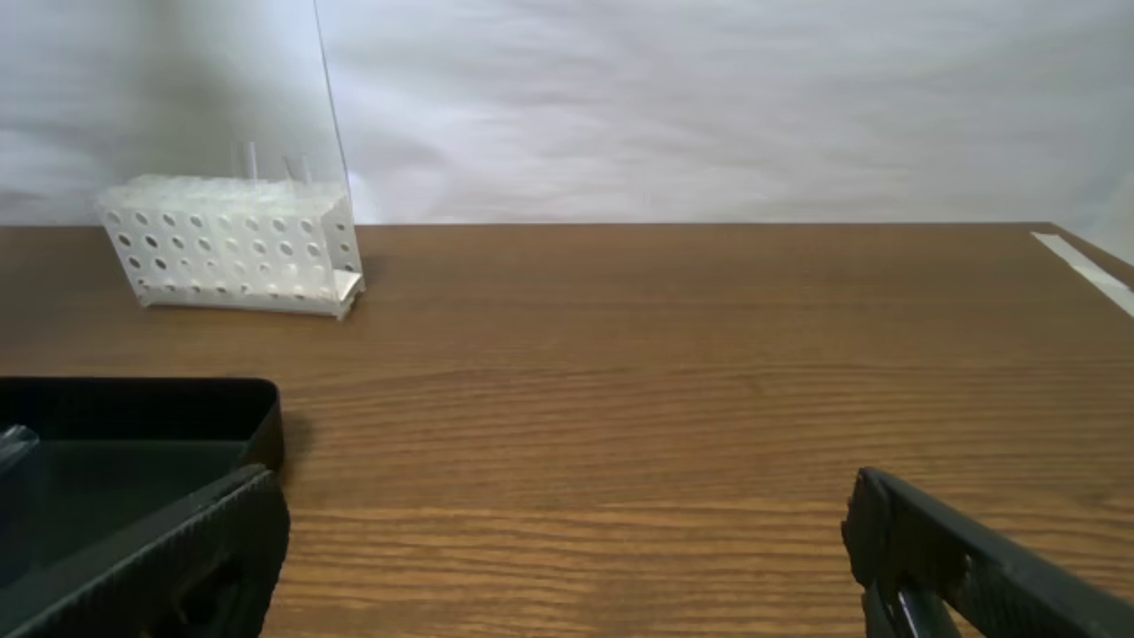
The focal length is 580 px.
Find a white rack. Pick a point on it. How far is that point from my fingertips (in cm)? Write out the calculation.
Where the fingertips would meet: pixel (570, 497), depth ≈ 9.8 cm
White rack: pixel (225, 241), depth ≈ 44.1 cm
Forward = object depth − fingertip depth = 44.1 − 9.8 = 34.3 cm
Right of the fingertips ≈ -26.3 cm
Down from the fingertips ≈ -9.3 cm
Total distance = √(forward² + right² + down²) = √(34.3² + (-26.3)² + (-9.3)²) = 44.2 cm
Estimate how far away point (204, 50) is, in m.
0.528
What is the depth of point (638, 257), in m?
0.560
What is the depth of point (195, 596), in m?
0.075
